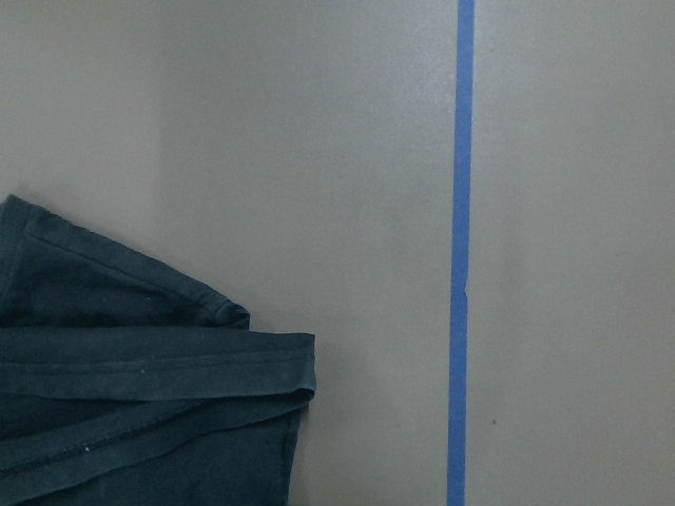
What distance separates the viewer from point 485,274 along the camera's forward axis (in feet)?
0.942

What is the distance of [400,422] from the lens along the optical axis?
0.920 ft

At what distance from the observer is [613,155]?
0.956 feet

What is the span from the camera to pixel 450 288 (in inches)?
11.30

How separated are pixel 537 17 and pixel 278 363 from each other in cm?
26.2

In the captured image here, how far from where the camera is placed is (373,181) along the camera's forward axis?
0.970 feet

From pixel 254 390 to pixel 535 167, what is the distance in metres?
0.208

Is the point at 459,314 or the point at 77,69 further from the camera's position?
the point at 77,69

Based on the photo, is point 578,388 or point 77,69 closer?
point 578,388

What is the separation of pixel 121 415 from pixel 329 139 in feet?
0.654

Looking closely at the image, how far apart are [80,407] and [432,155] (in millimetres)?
252

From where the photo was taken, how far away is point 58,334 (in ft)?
0.914

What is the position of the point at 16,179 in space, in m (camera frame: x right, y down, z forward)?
(-0.202, -0.045, 0.305)

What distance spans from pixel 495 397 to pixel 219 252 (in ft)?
0.599

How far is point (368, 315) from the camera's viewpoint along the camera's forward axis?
287 mm

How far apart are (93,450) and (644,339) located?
31.9cm

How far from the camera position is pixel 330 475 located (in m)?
0.279

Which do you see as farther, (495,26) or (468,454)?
(495,26)

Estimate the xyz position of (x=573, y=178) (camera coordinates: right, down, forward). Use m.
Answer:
(0.140, -0.043, 0.291)

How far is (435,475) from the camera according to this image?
0.276 metres

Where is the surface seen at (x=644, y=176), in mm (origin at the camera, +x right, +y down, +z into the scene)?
(182, -45, 289)
